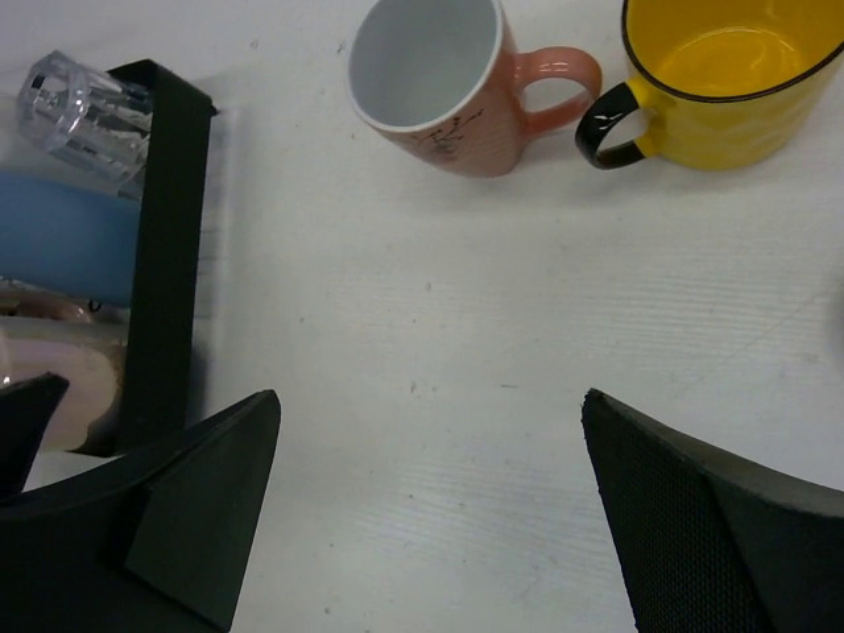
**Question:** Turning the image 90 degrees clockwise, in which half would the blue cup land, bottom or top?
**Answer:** top

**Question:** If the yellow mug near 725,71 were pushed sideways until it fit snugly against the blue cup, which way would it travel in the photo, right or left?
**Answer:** left

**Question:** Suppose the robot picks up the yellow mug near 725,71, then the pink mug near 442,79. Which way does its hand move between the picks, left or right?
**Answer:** left

